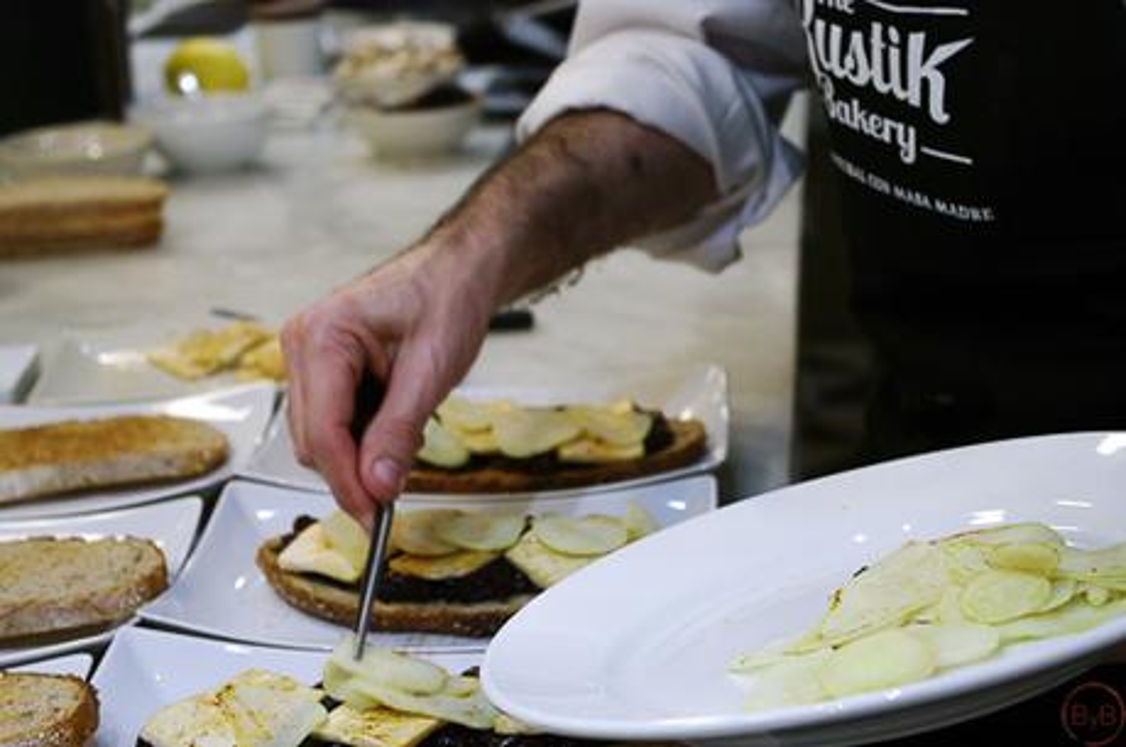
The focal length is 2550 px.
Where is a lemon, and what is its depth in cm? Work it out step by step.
Position in the image: (204, 67)
Opposite edges: (165, 67), (248, 72)
Apparent size = √((248 − 165)² + (72 − 67)²) = 83 px
Actual size ≈ 8.0 cm
Distance = focal length × actual size / apparent size = 2550 × 8.0 / 83 = 245.8 cm
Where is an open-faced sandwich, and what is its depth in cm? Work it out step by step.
Position in the image: (439, 564)
Opposite edges: (268, 579), (654, 525)
Apparent size = √((654 − 268)² + (579 − 525)²) = 390 px
Actual size ≈ 20.4 cm
Distance = focal length × actual size / apparent size = 2550 × 20.4 / 390 = 133.4 cm
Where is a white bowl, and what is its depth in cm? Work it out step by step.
Position in the image: (209, 131)
Opposite edges: (138, 118), (265, 133)
Apparent size = √((265 − 138)² + (133 − 118)²) = 128 px
Actual size ≈ 11.2 cm
Distance = focal length × actual size / apparent size = 2550 × 11.2 / 128 = 223.1 cm
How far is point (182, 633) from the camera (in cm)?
129.2
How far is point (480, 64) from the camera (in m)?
2.58
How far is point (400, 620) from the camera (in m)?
1.30
